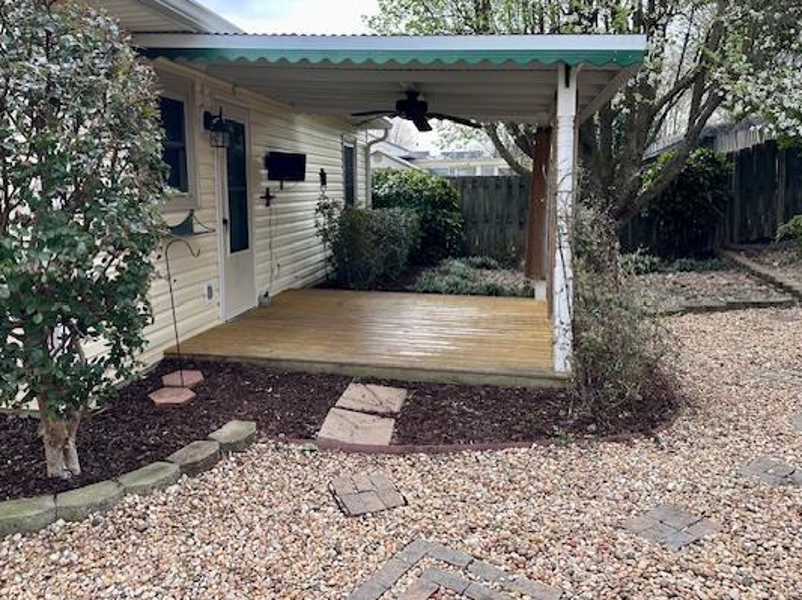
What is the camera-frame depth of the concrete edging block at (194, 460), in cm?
322.9
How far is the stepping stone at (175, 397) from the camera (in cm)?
415.2
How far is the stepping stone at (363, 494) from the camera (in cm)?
300.2
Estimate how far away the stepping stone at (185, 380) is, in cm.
449.2
